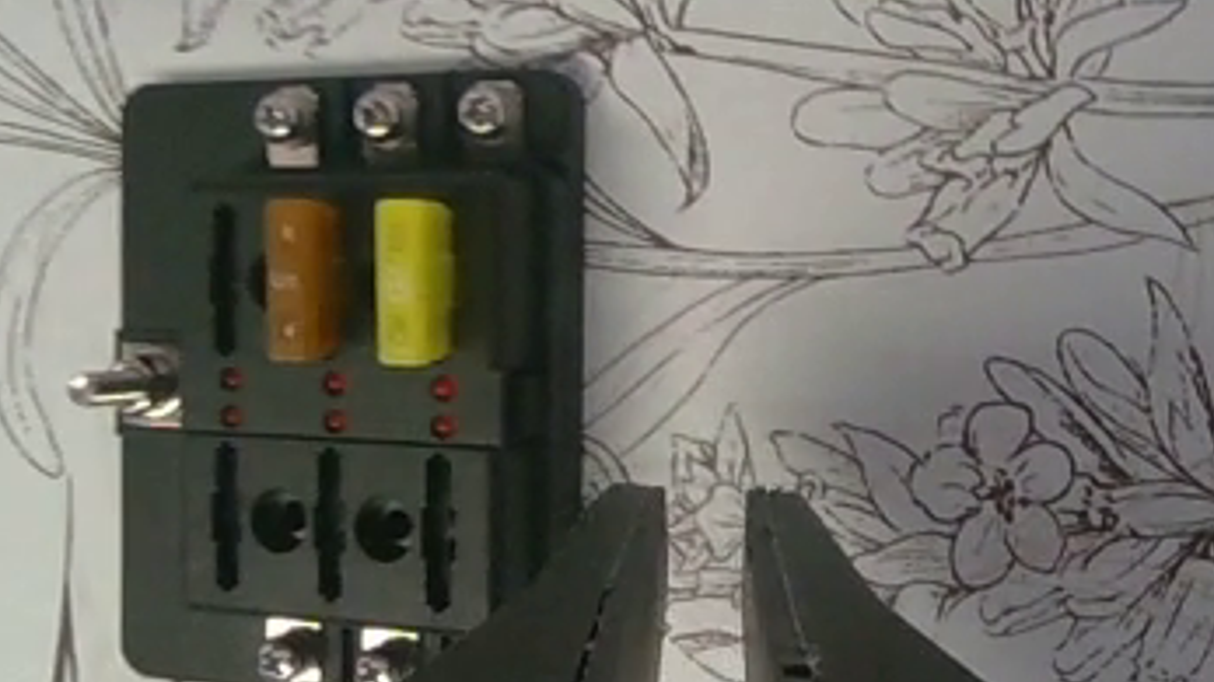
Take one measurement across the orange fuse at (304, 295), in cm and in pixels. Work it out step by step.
Physical span ≈ 1.9 cm
Edge pixels: (304, 201), (304, 361)
Apparent span = 361 - 201 = 160 px
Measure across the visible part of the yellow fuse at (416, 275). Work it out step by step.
Physical span ≈ 1.9 cm
Edge pixels: (416, 201), (416, 368)
Apparent span = 368 - 201 = 167 px
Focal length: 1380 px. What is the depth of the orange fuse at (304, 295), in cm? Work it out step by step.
Distance from the camera = focal length * physical span / apparent span = 1380 * 1.9 / 160 = 16.4 cm
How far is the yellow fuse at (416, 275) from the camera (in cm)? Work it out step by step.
Distance from the camera = focal length * physical span / apparent span = 1380 * 1.9 / 167 = 15.7 cm
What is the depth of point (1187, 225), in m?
0.159
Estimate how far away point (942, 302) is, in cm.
16.8
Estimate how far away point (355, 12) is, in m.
0.190
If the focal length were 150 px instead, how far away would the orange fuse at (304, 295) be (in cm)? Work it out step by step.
Distance from the camera = focal length * physical span / apparent span = 150 * 1.9 / 160 = 1.8 cm
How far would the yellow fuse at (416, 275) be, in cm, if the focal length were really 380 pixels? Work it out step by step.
Distance from the camera = focal length * physical span / apparent span = 380 * 1.9 / 167 = 4.3 cm
